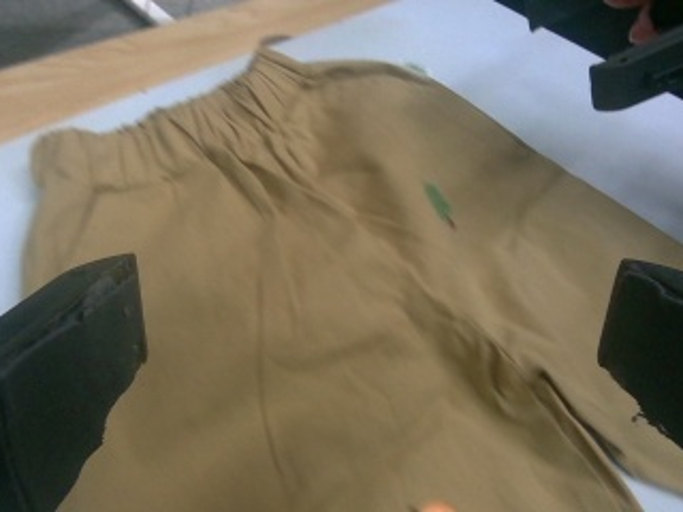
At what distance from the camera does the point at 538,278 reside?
0.264 meters

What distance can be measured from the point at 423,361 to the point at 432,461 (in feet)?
0.136

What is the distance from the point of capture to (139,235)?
222mm

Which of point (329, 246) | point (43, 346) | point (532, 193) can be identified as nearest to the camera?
point (43, 346)

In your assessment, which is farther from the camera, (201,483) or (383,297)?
(383,297)

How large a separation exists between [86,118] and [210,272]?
14.8 cm

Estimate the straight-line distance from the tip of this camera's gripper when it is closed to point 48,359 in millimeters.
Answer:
71

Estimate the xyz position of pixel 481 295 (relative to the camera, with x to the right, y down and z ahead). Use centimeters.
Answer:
(7.2, 2.1, 24.2)

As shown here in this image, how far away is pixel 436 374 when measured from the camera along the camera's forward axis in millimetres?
207

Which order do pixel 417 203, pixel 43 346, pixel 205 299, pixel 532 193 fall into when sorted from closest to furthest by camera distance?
pixel 43 346 → pixel 205 299 → pixel 417 203 → pixel 532 193

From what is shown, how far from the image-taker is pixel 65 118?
0.301m

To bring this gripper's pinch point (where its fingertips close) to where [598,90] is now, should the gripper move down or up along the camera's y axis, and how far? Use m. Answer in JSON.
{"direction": "up", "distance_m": 0.078}

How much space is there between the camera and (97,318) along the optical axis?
69mm

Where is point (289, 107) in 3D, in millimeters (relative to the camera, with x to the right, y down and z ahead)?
(-34, -95, 296)

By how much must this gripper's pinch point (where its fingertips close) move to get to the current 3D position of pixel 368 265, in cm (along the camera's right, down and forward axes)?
(0.7, -0.3, 12.7)

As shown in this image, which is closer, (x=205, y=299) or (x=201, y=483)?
(x=201, y=483)

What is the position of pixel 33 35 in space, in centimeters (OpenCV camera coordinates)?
(-94.6, -67.8, 138.5)

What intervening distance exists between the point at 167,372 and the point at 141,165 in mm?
120

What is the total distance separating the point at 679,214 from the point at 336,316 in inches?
11.23

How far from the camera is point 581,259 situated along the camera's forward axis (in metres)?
0.284

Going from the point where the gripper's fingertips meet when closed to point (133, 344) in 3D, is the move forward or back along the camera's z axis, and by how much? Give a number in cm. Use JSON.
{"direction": "back", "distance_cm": 3.2}

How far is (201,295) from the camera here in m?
0.203

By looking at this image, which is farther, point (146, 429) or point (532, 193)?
point (532, 193)

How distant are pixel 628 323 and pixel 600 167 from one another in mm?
319

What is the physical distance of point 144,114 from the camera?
0.950ft

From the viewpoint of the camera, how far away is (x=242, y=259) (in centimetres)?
21.4

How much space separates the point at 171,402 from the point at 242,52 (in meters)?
0.321
